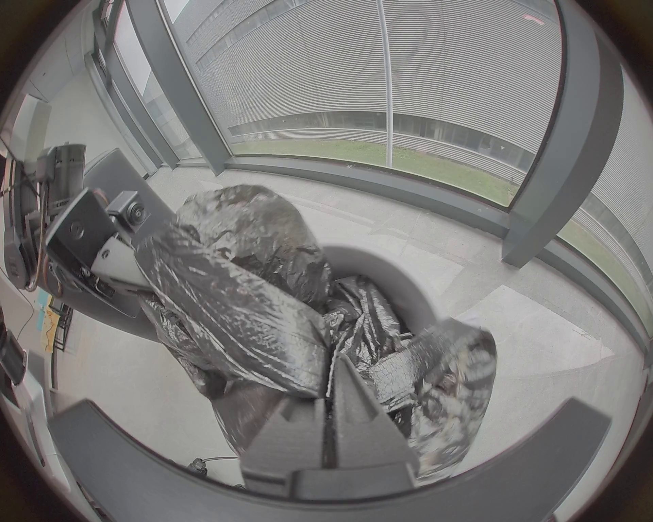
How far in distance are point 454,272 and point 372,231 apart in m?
0.229

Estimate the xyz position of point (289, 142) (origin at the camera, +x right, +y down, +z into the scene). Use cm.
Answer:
(-15.0, -49.3, 63.6)

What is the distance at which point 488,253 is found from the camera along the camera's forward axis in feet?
1.154

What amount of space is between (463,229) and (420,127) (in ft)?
0.955

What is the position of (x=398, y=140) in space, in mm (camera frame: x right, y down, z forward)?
(201, -340, 412)

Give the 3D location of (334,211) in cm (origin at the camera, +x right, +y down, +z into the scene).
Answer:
(2.5, -15.6, 53.0)

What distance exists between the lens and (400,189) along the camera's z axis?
1.529 feet

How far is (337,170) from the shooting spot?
0.572 m

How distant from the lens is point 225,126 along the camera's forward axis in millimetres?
722

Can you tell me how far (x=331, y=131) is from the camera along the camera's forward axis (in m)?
0.501

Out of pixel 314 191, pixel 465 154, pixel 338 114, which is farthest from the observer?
pixel 314 191

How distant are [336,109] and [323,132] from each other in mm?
105

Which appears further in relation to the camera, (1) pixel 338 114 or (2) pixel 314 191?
(2) pixel 314 191

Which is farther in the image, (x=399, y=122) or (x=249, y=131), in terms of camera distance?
(x=249, y=131)

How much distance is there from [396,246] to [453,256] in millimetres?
145

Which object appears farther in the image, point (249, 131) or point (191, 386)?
point (249, 131)

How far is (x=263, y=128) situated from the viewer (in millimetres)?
631

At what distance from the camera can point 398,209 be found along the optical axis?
481 millimetres

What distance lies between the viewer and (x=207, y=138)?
76.6 centimetres

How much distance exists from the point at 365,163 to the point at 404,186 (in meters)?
0.165

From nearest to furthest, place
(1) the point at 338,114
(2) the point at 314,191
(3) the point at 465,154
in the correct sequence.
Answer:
(3) the point at 465,154 < (1) the point at 338,114 < (2) the point at 314,191

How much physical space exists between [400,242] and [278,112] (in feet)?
2.099

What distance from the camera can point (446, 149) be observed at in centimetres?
35.1
